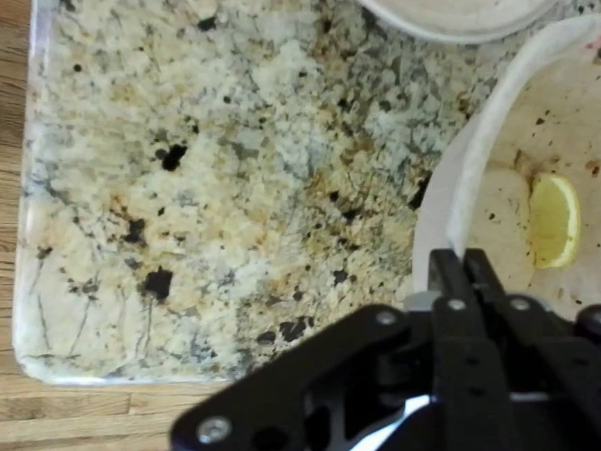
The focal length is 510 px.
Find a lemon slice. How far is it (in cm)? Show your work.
Location: (554, 208)
Edge pixels: (555, 174), (555, 267)
Size in pixels = 267 - 174 = 93 px
Physical size ≈ 4.5 cm
Distance from the camera = focal length * physical size / size in pixels = 510 * 4.5 / 93 = 24.7 cm
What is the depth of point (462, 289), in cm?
13.6
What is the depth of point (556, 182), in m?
0.241
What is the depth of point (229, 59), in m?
0.295
